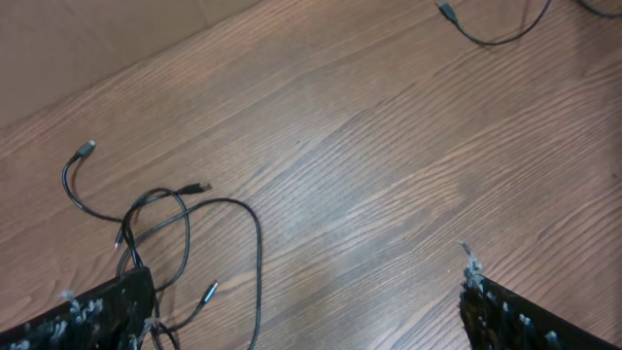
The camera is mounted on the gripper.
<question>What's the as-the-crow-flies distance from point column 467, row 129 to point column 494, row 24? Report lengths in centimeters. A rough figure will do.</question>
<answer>20</answer>
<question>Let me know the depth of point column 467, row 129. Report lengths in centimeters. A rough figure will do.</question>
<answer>48</answer>
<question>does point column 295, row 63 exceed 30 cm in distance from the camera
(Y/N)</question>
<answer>Y</answer>
